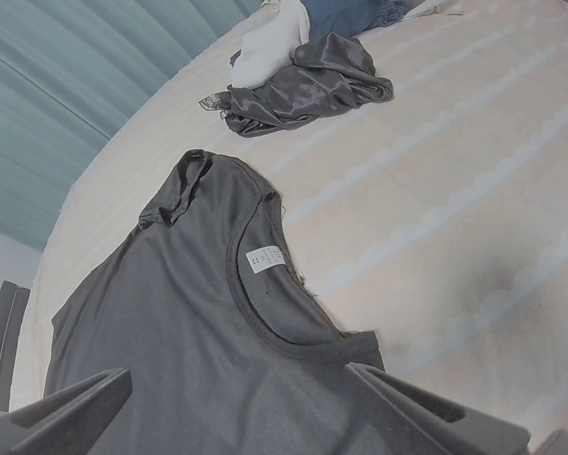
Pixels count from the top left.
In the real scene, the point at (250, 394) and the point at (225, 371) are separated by 31 mm, point to point.
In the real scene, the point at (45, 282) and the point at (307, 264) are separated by 985 mm, point to point.
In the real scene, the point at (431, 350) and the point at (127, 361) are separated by 316 mm, point to point.
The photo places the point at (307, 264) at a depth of 200 mm.
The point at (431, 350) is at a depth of 131 mm.
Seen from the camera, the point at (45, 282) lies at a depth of 565 mm.
